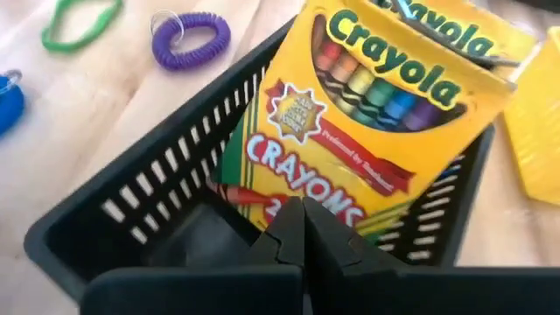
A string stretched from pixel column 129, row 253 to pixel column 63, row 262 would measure 0.04 m.
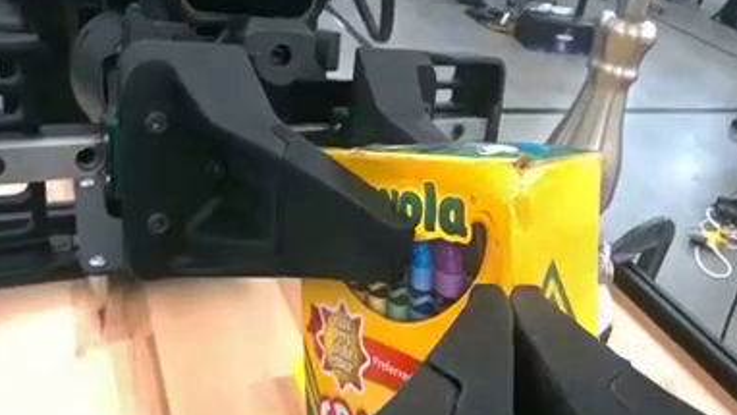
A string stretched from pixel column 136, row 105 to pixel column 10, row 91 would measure 0.04 m.
